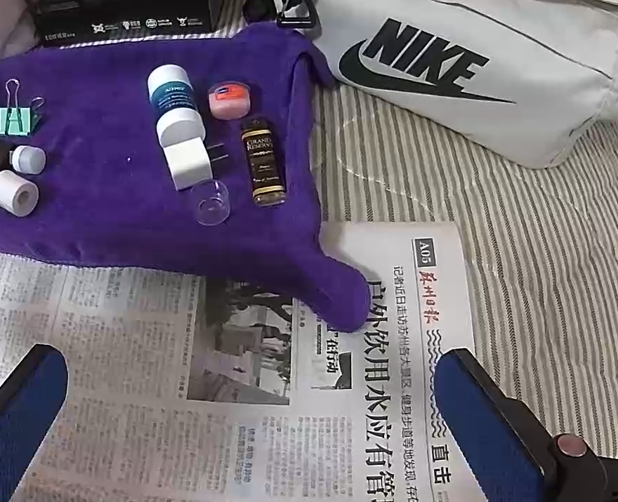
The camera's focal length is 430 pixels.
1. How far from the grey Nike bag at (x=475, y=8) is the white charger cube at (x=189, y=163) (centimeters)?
It comes to 23.6 cm.
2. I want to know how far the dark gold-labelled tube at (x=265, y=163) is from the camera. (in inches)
Estimated at 12.0 in.
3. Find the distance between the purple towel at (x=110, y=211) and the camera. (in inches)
It's roughly 11.4 in from the lens.
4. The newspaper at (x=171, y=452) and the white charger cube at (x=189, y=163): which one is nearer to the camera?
It's the newspaper.
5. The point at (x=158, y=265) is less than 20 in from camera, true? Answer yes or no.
yes
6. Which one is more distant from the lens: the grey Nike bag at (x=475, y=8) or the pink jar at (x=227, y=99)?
The pink jar lies farther out.
